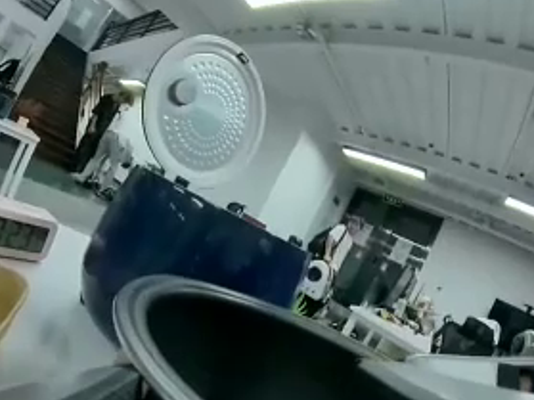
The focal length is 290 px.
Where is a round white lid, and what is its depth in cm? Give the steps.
Position in the image: (203, 106)
Edges: (196, 37), (211, 184)
Size in the image = √((211 − 196)² + (184 − 37)²) = 148 px
Real size ≈ 26.0 cm
Distance from the camera = focal length × real size / size in the image = 290 × 26.0 / 148 = 50.9 cm
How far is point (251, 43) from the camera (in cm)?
288.2
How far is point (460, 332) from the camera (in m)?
1.974
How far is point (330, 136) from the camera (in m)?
4.327
